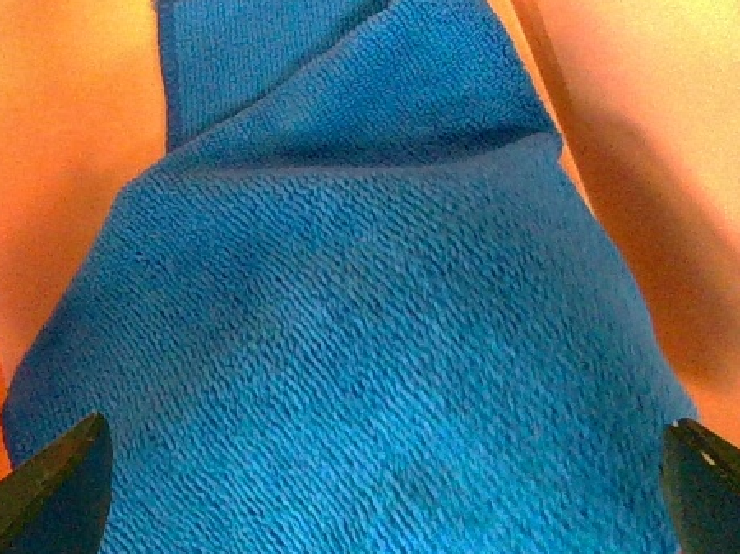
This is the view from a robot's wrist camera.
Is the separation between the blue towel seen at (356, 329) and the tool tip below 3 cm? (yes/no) no
